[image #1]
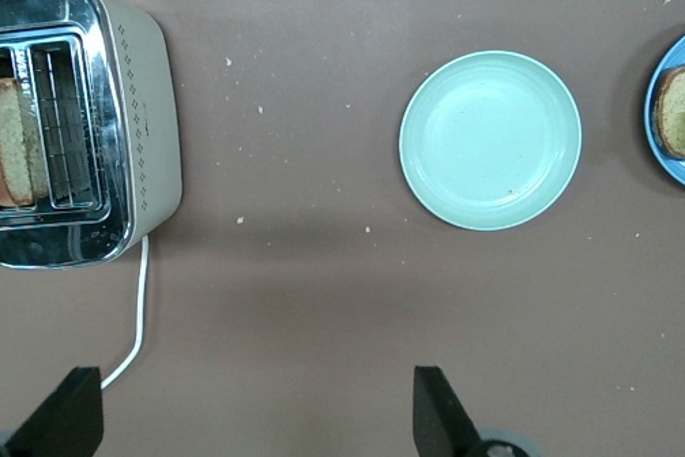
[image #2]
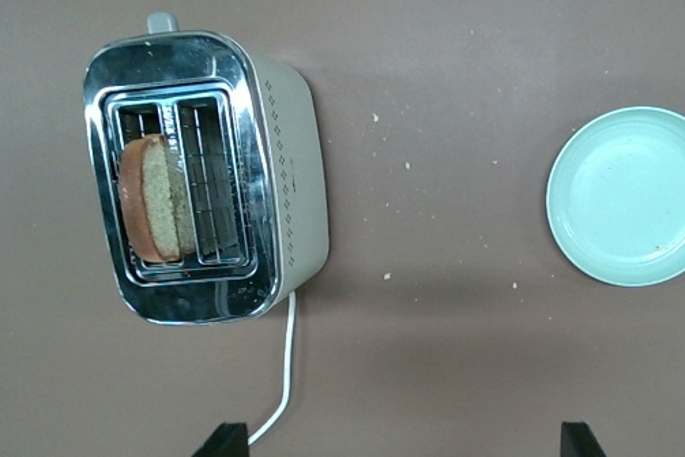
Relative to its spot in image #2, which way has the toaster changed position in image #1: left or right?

left

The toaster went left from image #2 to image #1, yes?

yes

